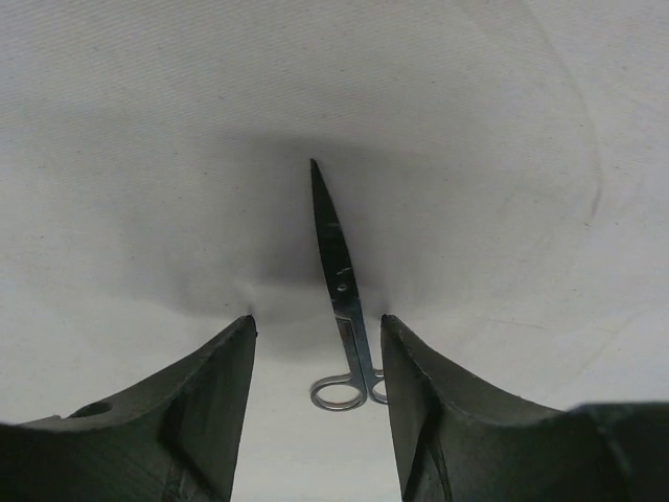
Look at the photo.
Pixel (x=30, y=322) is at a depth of 5.9 inches.
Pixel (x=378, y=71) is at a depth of 3.7 inches.
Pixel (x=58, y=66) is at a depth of 3.6 inches.
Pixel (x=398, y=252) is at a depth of 5.2 inches.
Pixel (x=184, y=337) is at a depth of 6.3 inches.
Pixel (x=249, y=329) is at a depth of 5.3 inches.
